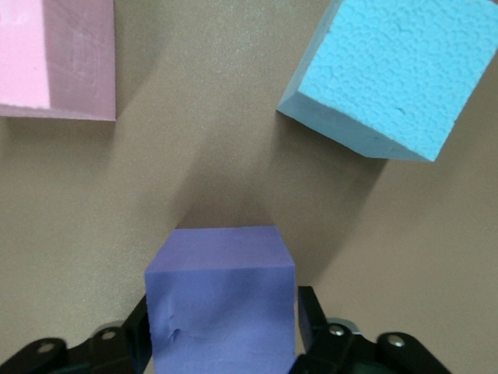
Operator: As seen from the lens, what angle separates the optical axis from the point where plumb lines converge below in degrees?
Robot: about 8 deg
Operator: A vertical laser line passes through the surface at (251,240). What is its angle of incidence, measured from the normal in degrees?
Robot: about 89 deg
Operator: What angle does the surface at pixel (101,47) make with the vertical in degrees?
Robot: about 0 deg
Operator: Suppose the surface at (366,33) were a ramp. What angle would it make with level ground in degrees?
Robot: about 2 deg
